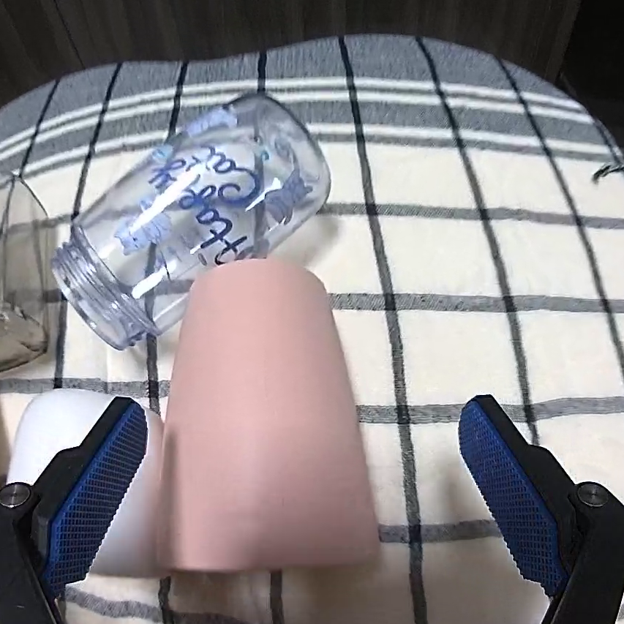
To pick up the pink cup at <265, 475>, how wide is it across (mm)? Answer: ~63 mm
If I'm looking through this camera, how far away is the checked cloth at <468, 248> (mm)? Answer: ~224 mm
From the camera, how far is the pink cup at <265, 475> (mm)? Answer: ~117 mm
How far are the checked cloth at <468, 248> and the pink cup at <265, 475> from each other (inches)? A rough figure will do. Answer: ~6 in
